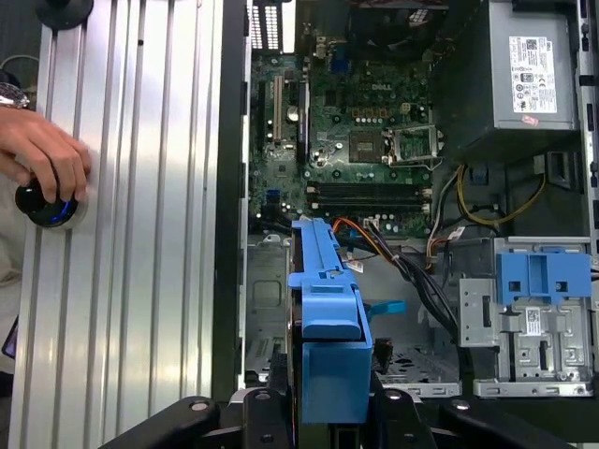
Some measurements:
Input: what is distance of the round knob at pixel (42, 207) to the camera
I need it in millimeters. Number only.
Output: 443
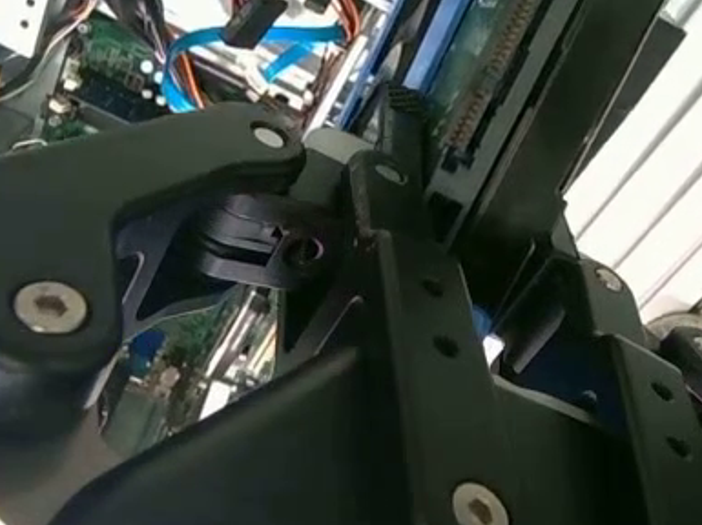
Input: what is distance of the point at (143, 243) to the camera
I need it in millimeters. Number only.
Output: 92
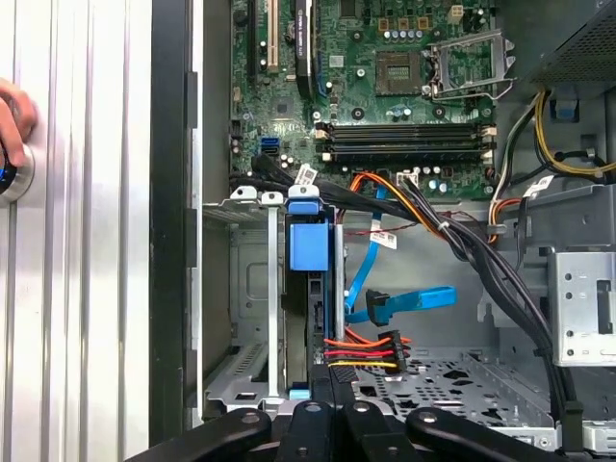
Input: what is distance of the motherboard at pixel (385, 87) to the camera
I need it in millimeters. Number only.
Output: 354
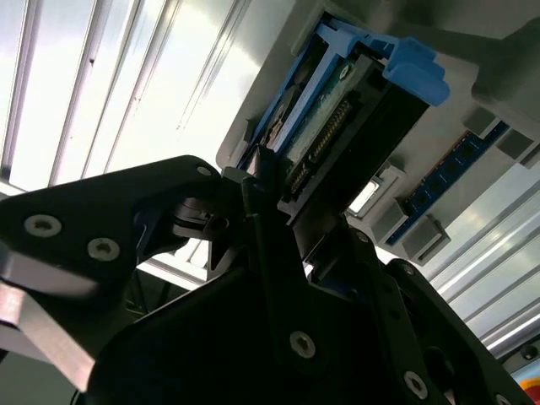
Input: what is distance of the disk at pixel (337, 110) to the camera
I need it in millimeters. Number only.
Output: 108
